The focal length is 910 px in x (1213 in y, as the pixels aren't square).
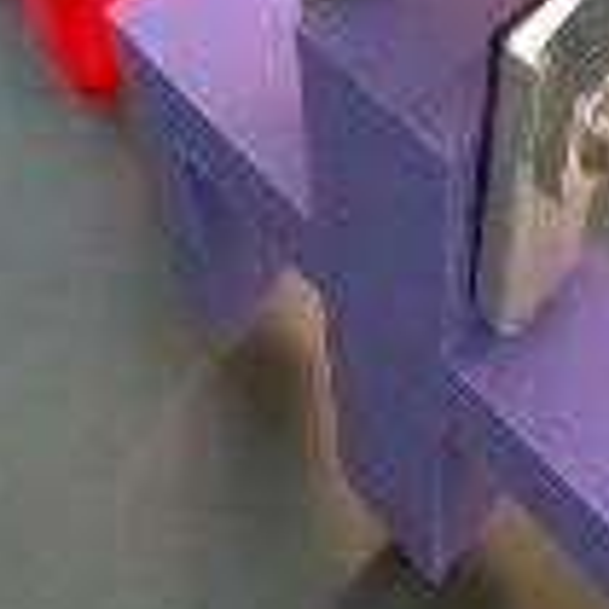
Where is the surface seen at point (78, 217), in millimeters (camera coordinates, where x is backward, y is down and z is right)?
(-282, -19, -68)

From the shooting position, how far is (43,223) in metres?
0.282

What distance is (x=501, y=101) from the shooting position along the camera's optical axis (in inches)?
4.66

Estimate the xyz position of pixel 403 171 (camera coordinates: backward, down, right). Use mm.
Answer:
(-134, -15, 15)

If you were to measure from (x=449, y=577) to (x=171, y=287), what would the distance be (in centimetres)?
10.4

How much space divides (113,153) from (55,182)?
0.019 metres

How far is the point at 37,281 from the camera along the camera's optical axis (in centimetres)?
27.1

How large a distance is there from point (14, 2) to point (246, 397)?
0.523ft

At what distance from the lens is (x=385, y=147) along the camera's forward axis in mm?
135

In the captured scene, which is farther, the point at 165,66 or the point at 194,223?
the point at 194,223

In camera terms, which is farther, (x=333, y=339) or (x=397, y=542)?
(x=397, y=542)

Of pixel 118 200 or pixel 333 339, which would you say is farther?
pixel 118 200

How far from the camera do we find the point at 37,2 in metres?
0.299

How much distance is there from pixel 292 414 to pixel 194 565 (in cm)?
4.0

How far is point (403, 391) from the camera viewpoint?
0.172 m

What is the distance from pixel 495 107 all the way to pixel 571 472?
0.047m

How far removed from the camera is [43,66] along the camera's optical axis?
0.318m

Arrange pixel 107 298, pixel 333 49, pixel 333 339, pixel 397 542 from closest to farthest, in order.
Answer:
pixel 333 49, pixel 333 339, pixel 397 542, pixel 107 298

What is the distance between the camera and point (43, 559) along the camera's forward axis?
0.228 m

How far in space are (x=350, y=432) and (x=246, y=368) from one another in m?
0.052

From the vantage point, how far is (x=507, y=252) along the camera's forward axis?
13.3cm

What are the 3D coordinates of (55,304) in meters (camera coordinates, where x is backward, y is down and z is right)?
(-0.267, 0.000, -0.071)

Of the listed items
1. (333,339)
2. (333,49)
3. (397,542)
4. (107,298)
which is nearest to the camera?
(333,49)
